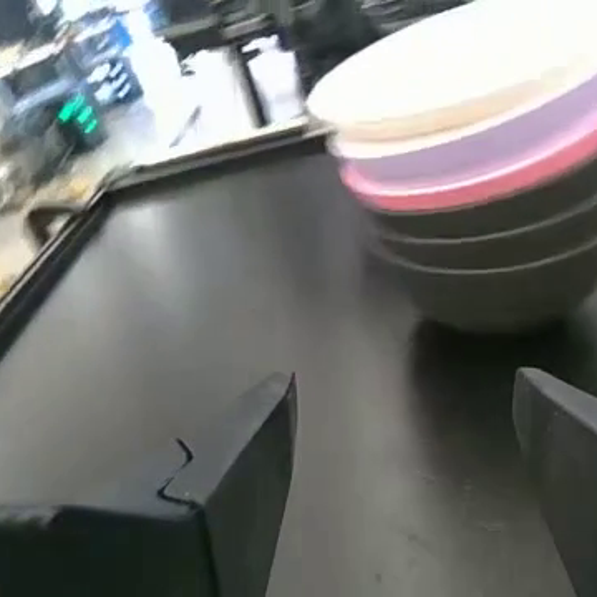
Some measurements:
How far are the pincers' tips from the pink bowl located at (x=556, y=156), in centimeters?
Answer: 15.9cm.
